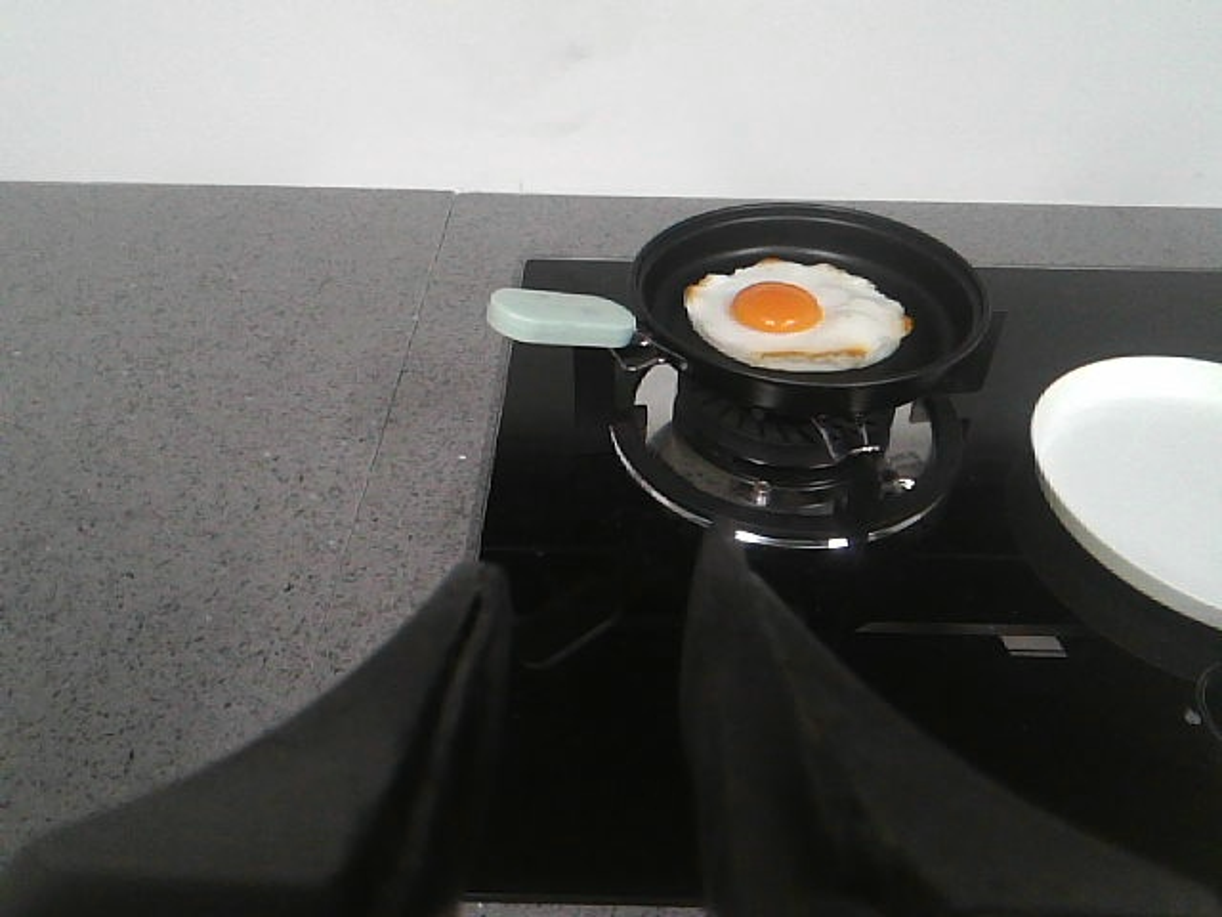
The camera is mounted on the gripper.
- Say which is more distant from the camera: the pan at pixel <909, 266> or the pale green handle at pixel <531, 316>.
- The pan sits farther back.
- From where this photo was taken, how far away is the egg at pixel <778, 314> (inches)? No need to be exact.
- 17 in, roughly.
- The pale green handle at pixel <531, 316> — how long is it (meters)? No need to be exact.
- My estimate is 0.06 m.
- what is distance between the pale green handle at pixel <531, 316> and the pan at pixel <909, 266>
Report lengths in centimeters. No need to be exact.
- It's about 21 cm.
